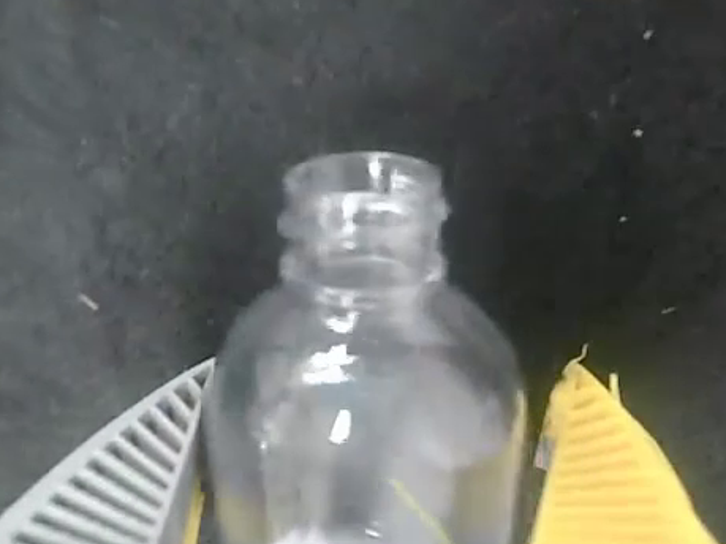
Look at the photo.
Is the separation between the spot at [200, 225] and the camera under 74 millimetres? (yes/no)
no
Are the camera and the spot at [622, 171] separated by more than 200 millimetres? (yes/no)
no
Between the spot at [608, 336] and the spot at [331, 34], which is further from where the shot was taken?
spot at [608, 336]
